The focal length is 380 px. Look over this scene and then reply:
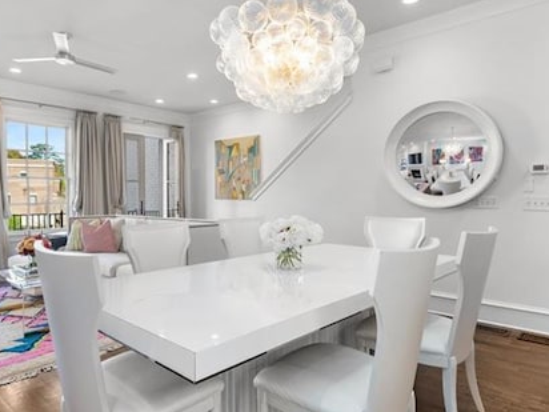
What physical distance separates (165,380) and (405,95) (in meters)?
3.50

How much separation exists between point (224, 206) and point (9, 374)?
4712 millimetres

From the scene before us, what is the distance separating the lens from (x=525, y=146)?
3.37m

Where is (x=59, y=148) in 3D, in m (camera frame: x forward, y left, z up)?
(5.68, 3.41, 0.91)

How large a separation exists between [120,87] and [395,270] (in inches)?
216

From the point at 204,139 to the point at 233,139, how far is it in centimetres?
85

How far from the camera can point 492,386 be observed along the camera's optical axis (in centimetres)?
245

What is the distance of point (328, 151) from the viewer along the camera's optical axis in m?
4.48

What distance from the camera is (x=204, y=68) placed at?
4.89m

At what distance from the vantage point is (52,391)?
84.8 inches

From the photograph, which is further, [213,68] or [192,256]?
[213,68]

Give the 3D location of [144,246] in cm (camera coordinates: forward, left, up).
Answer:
(216, 77, -23)

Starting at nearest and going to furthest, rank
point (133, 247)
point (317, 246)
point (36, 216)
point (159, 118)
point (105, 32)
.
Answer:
point (133, 247) < point (317, 246) < point (105, 32) < point (36, 216) < point (159, 118)

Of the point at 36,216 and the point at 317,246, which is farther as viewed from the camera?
the point at 36,216

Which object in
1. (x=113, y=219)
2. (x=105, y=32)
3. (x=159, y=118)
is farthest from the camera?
(x=159, y=118)

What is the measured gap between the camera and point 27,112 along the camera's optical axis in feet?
17.1

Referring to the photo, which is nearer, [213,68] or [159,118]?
[213,68]

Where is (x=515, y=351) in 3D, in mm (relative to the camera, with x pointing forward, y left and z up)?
(2988, -1718, -1048)

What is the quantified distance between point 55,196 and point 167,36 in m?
3.34

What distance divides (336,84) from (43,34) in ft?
10.1

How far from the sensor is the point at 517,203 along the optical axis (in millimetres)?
3425

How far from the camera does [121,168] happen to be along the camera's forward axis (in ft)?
20.3

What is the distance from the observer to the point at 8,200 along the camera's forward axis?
201 inches
